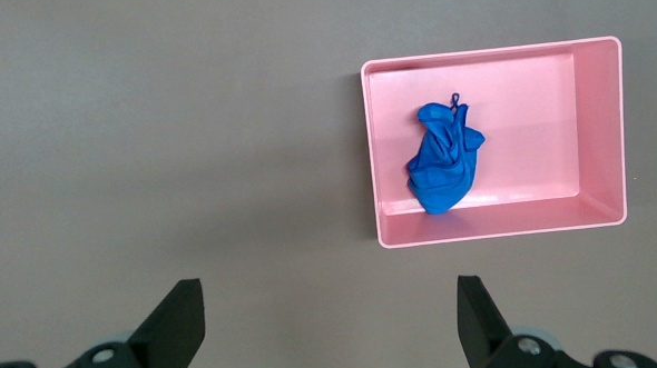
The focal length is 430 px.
Measure how far the pink bin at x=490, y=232 is from the gripper's fingertips. Answer in inches. No need to be exact. Leave out the unit.
Answer:
18
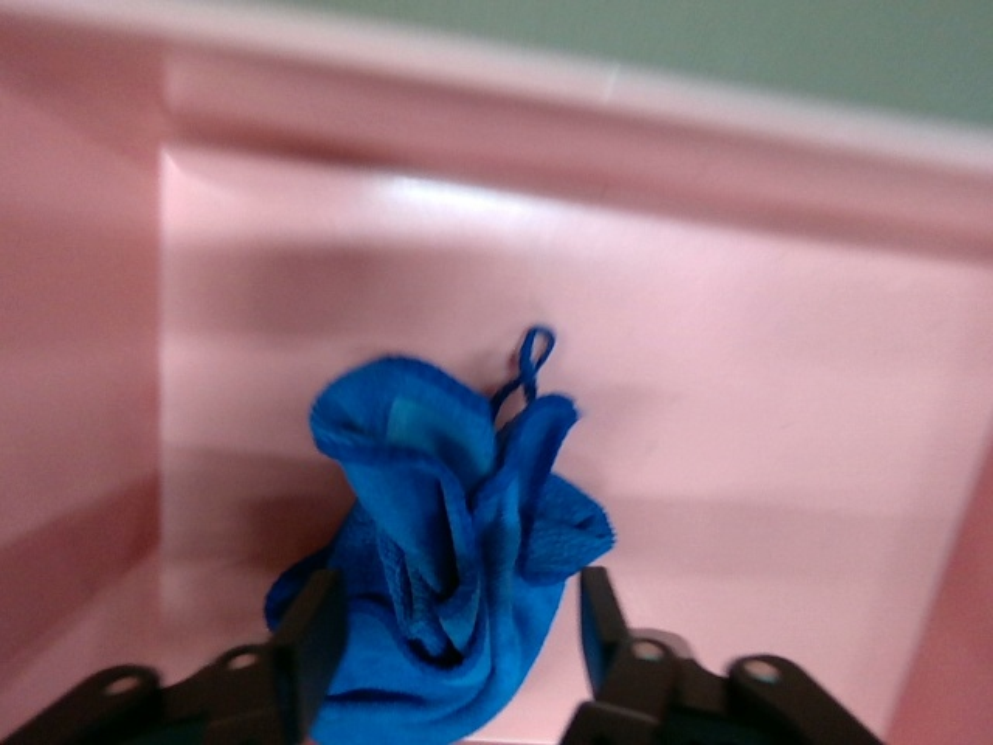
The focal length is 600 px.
Measure how far the pink bin at x=745, y=404 is from the gripper's fingertips. Answer in inches. No need to be exact. Leave out the unit.
Answer:
5
